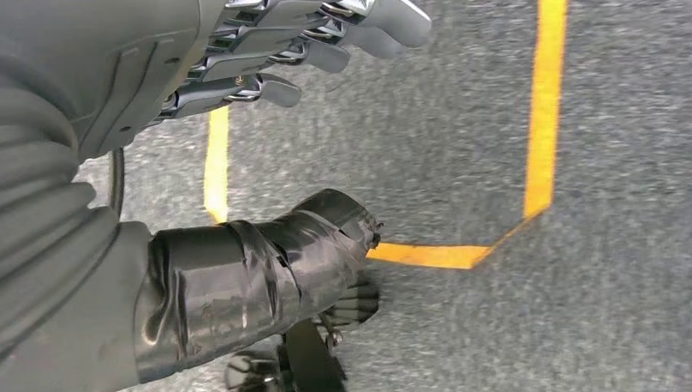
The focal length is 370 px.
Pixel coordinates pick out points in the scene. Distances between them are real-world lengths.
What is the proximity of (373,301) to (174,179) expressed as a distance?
0.335 m

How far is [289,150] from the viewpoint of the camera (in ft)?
1.704

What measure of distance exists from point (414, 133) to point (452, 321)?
0.275 m

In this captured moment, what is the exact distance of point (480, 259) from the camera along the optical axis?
0.523 metres

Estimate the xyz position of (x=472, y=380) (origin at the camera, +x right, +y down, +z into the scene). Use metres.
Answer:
(0.186, 0.271, 0.537)

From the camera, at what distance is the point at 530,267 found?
0.521 m

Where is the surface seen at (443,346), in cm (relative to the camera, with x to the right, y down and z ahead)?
(14.2, 22.0, 53.5)

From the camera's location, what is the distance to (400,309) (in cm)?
53.2

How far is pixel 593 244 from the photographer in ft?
1.692

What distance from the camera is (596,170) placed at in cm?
50.7

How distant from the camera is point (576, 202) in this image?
51.2cm

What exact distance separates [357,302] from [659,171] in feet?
1.504

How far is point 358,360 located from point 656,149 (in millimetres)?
514

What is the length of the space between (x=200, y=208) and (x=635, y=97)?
2.053ft

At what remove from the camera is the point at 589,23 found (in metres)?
0.492

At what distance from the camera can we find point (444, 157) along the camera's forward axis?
0.513 m

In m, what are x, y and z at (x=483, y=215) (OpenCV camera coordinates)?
(0.193, 0.028, 0.517)

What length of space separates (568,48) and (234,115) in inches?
18.39
